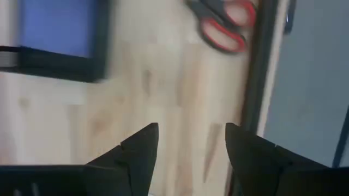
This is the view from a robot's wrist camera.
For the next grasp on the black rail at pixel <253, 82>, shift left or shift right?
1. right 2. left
1. right

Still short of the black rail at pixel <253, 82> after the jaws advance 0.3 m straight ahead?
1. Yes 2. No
2. No

